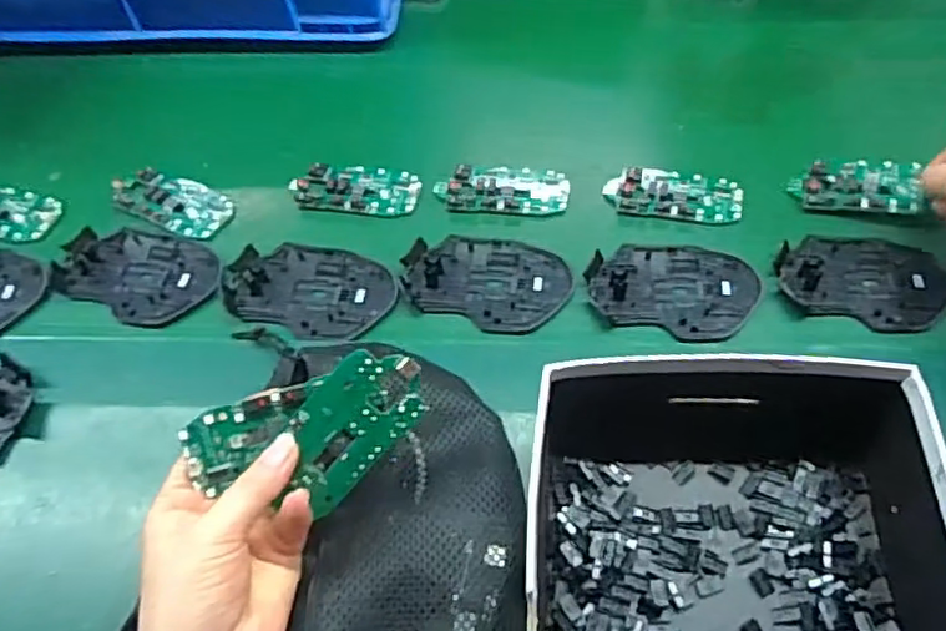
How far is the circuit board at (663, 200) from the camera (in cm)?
55.6
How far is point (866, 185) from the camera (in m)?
0.535
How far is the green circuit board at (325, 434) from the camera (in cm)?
37.1
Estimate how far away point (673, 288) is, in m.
0.508
